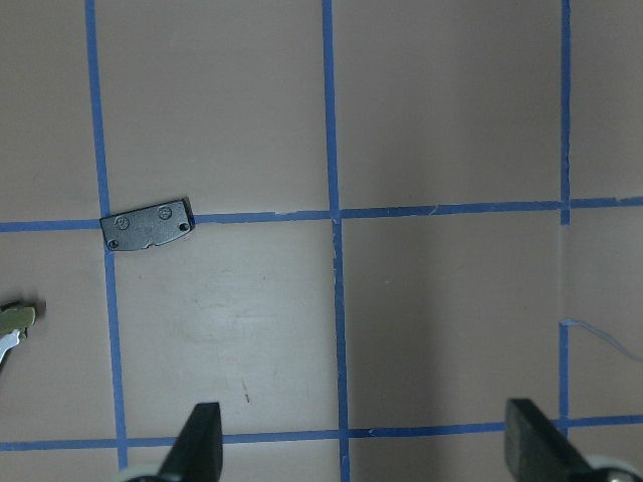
<question>How far off is the spot at pixel (570,409) from whoever took this picture?</question>
<answer>20.0 in.</answer>
<question>If I'm looking through this camera, how far away is the spot at pixel (484,214)?</question>
<answer>19.3 in.</answer>
<question>Estimate the real-world distance between the spot at pixel (188,346) and the spot at pixel (484,214).</question>
<answer>13.6 in.</answer>
<question>Find the real distance, not the image one, between the spot at pixel (528,314) and the spot at pixel (48,100).</question>
<answer>21.6 in.</answer>
<question>How far away does the spot at pixel (528,314) sit from the point where this was shot?</question>
<answer>19.7 in.</answer>
